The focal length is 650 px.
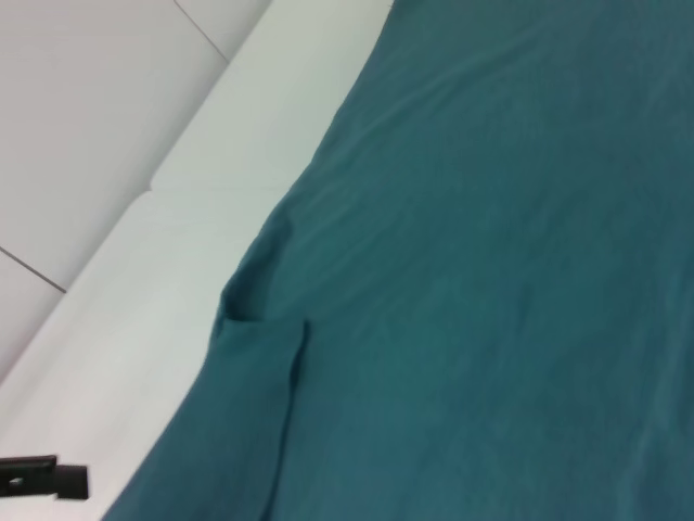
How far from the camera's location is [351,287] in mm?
477

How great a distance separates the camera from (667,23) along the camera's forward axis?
17.56 inches

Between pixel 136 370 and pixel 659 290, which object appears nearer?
pixel 659 290

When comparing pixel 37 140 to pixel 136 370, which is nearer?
pixel 136 370

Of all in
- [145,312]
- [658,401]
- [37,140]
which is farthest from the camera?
[37,140]

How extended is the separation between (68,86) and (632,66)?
24.14 inches

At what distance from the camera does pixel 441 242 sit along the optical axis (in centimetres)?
44.9

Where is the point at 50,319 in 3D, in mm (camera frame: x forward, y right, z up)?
(759, -347, -65)

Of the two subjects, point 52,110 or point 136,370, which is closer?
point 136,370

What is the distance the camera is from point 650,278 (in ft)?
1.120

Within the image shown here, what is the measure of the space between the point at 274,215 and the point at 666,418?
37.6cm

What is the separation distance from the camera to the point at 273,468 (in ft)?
1.371

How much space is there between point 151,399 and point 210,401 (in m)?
0.085

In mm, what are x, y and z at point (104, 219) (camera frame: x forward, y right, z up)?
(807, -304, 53)

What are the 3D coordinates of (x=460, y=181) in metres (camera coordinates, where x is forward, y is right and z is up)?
(0.475, 0.077, 0.059)

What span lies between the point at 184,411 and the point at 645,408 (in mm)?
327

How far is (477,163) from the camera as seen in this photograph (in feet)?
1.562

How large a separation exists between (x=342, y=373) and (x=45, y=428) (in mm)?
349

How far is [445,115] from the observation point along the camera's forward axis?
53.5 cm

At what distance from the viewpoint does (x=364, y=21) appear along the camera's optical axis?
0.733 meters

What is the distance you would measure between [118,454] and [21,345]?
11.84 inches

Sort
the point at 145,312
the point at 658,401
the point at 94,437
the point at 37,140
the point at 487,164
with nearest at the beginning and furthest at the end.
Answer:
the point at 658,401
the point at 487,164
the point at 94,437
the point at 145,312
the point at 37,140

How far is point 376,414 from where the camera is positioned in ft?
1.299
